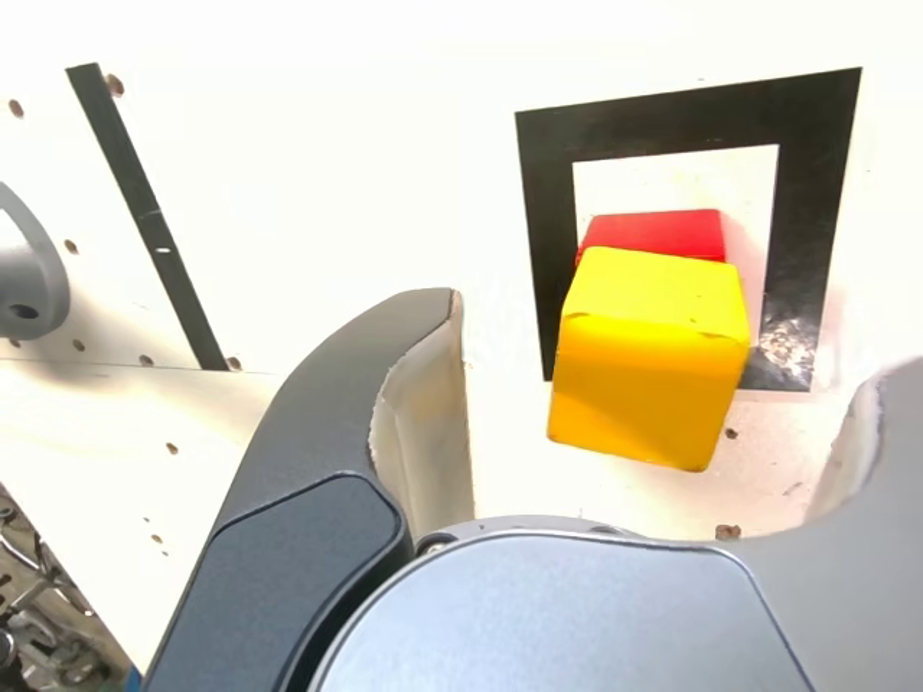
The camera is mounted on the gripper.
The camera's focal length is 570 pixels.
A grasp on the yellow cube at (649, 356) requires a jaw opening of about 3.9 cm.
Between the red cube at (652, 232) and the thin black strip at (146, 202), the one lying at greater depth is the thin black strip.
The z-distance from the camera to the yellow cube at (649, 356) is 12.4 cm.
